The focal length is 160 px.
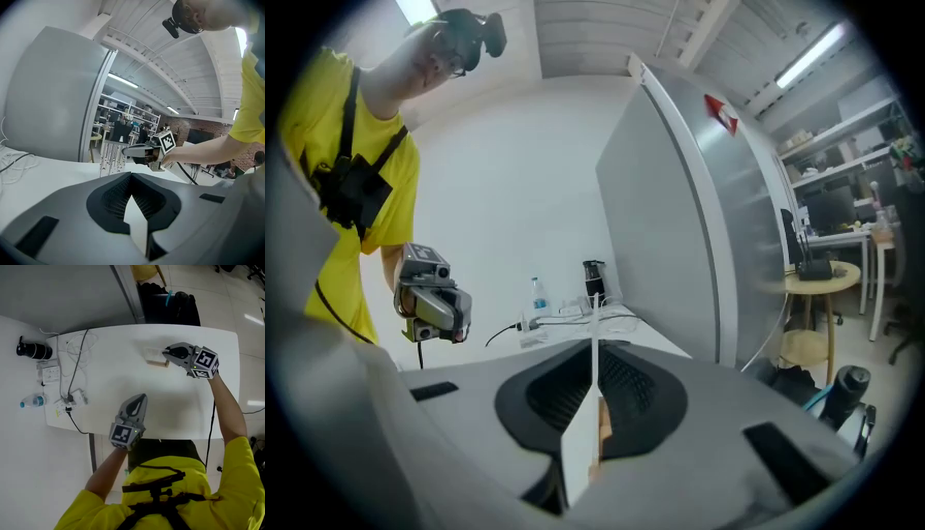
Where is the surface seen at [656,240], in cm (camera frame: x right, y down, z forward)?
(18.3, -6.7, 45.1)

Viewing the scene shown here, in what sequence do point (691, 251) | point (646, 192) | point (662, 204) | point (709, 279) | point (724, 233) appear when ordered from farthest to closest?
point (646, 192)
point (662, 204)
point (691, 251)
point (709, 279)
point (724, 233)

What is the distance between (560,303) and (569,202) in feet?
1.851

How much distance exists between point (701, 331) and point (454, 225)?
4.340 ft

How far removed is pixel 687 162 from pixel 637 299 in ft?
1.703

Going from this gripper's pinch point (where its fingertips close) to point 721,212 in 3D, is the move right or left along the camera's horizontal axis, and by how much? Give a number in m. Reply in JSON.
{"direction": "right", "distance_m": 0.238}

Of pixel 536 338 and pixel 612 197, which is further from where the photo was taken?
pixel 612 197

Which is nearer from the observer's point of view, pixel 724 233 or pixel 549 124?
pixel 724 233

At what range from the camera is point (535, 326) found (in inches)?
22.55

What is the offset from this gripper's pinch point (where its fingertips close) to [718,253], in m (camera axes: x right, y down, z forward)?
(0.251, -0.071, 0.157)

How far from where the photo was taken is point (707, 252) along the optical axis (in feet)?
0.954

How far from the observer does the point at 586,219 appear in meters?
0.858

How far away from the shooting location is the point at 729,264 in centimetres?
23.8

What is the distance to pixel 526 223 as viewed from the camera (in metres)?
0.824

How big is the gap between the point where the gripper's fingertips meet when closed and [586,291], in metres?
0.699

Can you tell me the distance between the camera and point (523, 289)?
2.638 feet

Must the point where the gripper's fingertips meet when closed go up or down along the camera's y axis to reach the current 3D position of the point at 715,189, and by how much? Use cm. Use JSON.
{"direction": "up", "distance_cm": 18.9}

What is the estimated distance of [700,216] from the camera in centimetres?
29.0

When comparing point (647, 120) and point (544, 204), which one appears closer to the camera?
point (647, 120)

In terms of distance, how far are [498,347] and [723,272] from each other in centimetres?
70.1

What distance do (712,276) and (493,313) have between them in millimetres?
1005

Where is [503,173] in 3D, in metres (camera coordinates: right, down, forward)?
(-0.582, -0.566, 0.824)

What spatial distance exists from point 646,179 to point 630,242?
0.244 meters

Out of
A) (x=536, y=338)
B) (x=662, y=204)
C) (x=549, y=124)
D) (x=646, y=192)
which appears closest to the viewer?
(x=662, y=204)

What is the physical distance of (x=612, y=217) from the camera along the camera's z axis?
27.82 inches

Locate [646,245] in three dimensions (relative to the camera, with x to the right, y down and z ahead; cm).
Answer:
(16.8, -5.7, 50.6)

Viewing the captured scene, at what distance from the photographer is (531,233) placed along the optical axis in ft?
2.704
